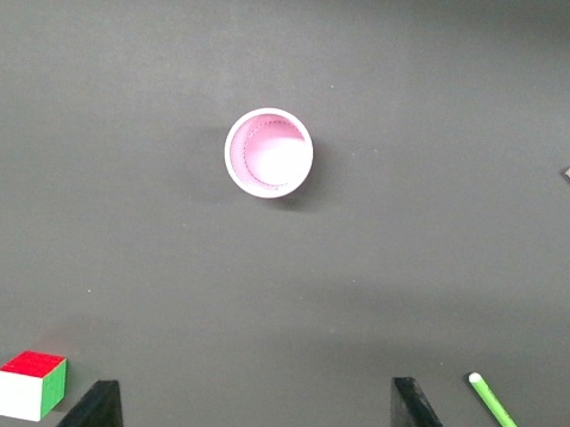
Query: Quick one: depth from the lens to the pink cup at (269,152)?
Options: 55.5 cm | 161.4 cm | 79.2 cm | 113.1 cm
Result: 55.5 cm
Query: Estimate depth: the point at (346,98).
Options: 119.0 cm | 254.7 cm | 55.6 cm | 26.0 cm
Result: 55.6 cm
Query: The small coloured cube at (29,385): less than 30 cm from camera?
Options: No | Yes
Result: No
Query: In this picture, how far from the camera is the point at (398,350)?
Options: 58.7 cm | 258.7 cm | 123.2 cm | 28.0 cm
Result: 58.7 cm
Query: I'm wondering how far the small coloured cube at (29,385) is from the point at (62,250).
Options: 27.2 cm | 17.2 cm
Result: 17.2 cm
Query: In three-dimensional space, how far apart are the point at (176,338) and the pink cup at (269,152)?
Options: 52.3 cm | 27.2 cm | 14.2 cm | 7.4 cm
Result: 27.2 cm
